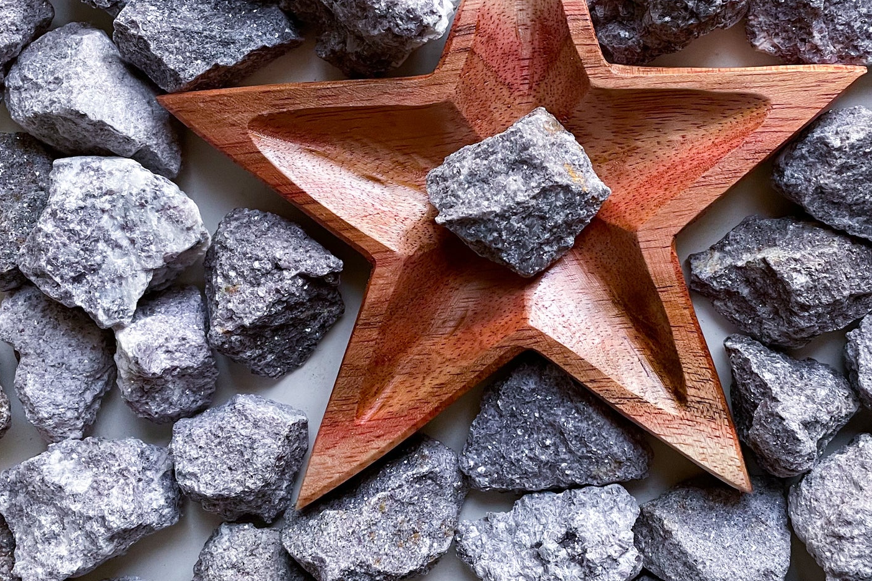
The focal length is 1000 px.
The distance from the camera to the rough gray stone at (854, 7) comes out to 205 mm.
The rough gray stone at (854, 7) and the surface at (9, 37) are 176 mm apart.
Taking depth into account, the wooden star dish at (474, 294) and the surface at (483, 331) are 9 mm apart.
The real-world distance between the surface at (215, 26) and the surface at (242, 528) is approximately 107 mm.
